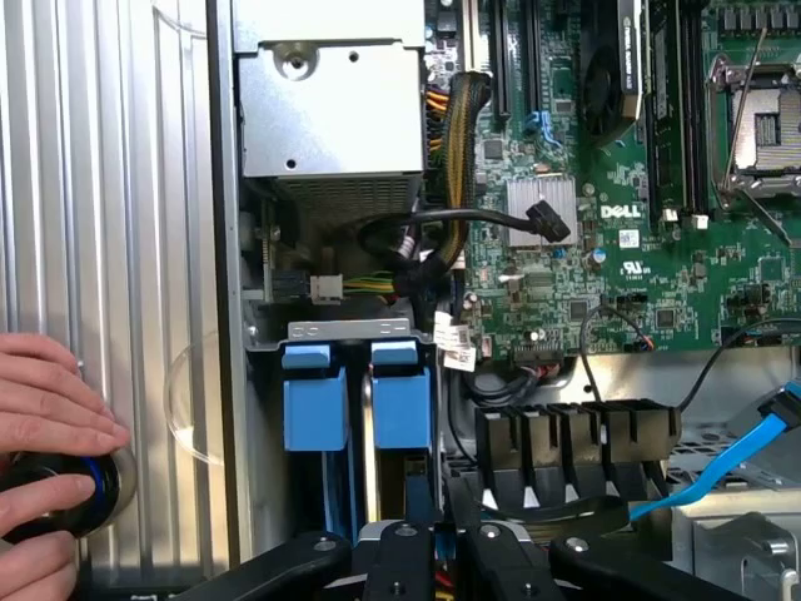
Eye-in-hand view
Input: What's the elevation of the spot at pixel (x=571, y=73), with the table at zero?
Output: 1.8 cm
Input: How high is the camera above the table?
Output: 34.3 cm
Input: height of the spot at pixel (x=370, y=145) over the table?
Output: 16.9 cm
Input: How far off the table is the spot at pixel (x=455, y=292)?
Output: 7.2 cm
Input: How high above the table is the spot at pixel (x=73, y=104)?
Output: 0.0 cm
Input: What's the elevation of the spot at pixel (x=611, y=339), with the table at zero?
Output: 1.6 cm
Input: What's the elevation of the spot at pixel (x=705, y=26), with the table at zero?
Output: 1.8 cm
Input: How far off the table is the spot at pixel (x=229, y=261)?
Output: 17.4 cm
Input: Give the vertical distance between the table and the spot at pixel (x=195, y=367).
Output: 0.0 cm
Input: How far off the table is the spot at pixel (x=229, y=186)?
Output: 17.3 cm
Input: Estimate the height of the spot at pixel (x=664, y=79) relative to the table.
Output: 3.8 cm
